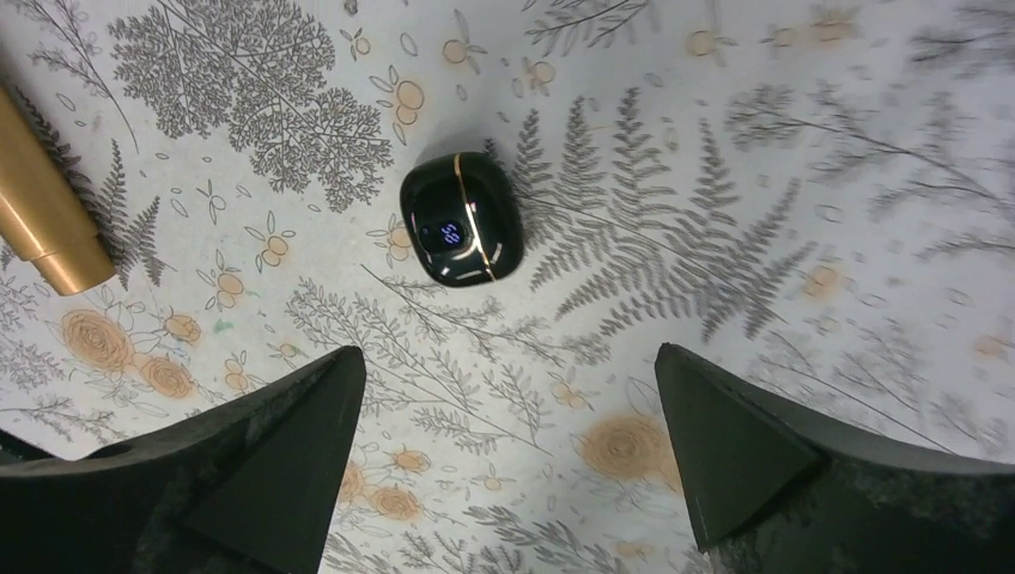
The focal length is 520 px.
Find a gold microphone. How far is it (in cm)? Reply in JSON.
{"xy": [47, 227], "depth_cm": 22.2}
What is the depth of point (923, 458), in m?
0.069
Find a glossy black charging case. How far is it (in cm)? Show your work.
Pixel: (460, 209)
Opposite edges: (442, 158), (482, 282)
Size in pixels = √((482 − 442)² + (282 − 158)²) = 130 px
Physical size ≈ 5.1 cm
Depth = focal length × physical size / size in pixels = 520 × 5.1 / 130 = 20.4 cm
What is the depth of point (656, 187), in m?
0.205
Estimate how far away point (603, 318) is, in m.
0.234
